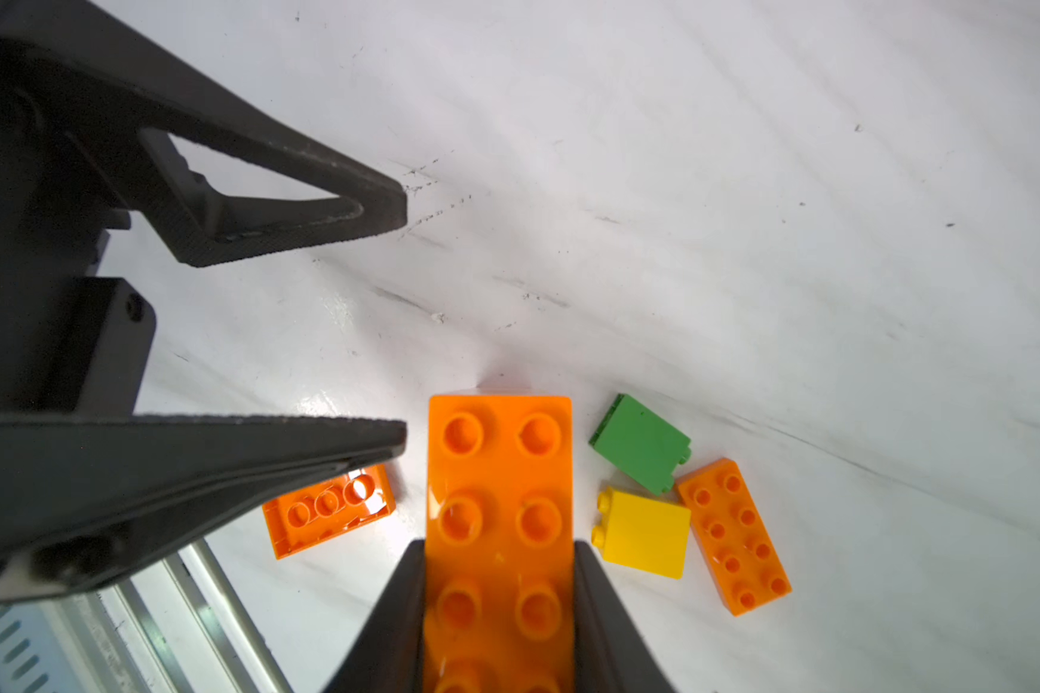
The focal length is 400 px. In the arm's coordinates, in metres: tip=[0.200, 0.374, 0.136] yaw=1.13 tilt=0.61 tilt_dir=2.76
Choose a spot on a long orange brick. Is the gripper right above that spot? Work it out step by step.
Long orange brick: pixel (499, 471)
Going straight down, the gripper lands at: (500, 572)
Offset right in the picture ≈ 0.000 m
Offset up in the picture ≈ 0.024 m
Picture right, in the arm's axes = (cos(yaw), sin(yaw)) = (cos(1.13), sin(1.13)) = (0.427, 0.904)
Picture up, in the arm's axes = (-sin(yaw), cos(yaw)) = (-0.904, 0.427)
Move = offset right × picture right + offset up × picture up = 0.000 × (0.427, 0.904) + 0.024 × (-0.904, 0.427) = (-0.022, 0.010) m
Goal = tip + move = (0.200, 0.374) + (-0.022, 0.010) = (0.178, 0.384) m
Length of the move = √((-0.022)² + 0.010²) = 0.024 m
Lined up (within 0.02 m)? 0.024 ≥ 0.02, so no
